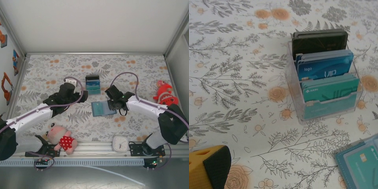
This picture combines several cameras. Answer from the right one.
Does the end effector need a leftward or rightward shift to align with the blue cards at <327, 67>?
right
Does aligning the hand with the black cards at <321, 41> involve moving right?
yes
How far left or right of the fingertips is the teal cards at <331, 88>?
right: 4.1 centimetres
